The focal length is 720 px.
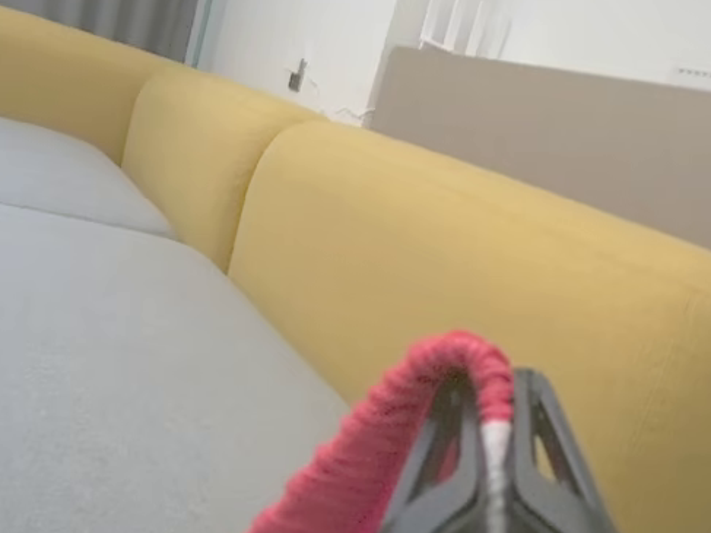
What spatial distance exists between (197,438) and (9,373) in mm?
195

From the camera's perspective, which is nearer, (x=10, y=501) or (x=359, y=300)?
(x=10, y=501)

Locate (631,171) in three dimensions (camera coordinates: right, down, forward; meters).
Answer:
(0.401, -0.141, 1.009)

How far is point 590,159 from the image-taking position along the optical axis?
3.590ft

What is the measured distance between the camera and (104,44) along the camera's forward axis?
102.98 inches

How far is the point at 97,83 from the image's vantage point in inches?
101.02

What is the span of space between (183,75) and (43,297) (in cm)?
153.2

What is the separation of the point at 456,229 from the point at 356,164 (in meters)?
0.341

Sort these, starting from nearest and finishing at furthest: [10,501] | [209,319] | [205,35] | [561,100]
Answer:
[10,501] < [209,319] < [561,100] < [205,35]

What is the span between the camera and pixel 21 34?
8.141ft

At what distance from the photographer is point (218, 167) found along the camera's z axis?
1.710 metres

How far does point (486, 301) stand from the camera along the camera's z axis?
2.663 ft

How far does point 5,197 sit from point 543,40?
45.76 inches

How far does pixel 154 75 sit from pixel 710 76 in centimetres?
194.6

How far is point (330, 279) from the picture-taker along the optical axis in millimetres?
1162

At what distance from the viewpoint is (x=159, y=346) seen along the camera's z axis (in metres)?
0.889

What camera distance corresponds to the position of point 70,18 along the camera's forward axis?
3.318m

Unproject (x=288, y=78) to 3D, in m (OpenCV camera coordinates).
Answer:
(-0.194, -0.576, 2.349)

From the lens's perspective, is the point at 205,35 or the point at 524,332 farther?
the point at 205,35

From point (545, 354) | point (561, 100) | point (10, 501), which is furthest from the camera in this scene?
point (561, 100)

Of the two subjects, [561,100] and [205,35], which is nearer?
[561,100]

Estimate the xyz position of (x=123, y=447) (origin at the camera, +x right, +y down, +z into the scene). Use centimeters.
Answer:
(-19.4, 15.6, 63.9)

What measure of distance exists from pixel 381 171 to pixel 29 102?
1.778 m
